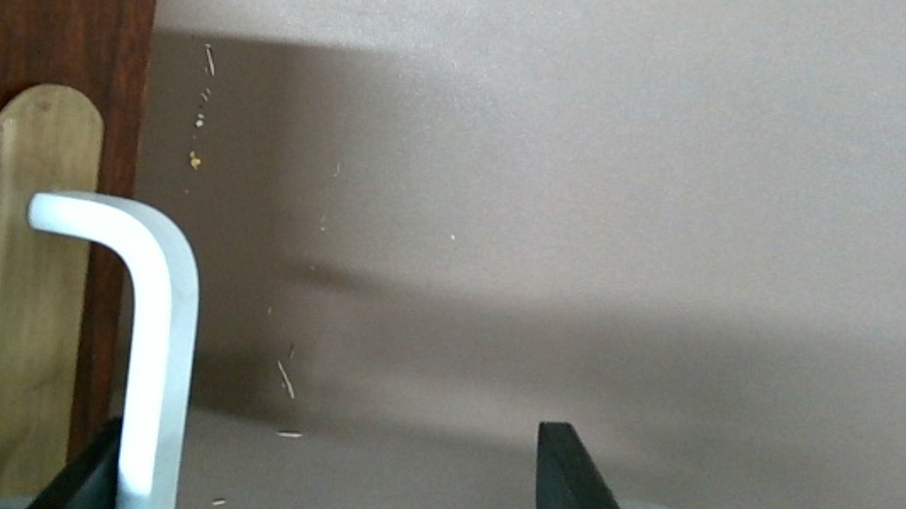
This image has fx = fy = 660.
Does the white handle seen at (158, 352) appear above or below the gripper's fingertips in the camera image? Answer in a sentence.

The white handle seen at (158, 352) appears above the gripper's fingertips in the camera image.

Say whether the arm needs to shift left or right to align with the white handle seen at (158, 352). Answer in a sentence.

Relative to the end effector, the white handle seen at (158, 352) falls on the left.

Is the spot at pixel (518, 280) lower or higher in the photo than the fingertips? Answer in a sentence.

The spot at pixel (518, 280) is higher in the photo.

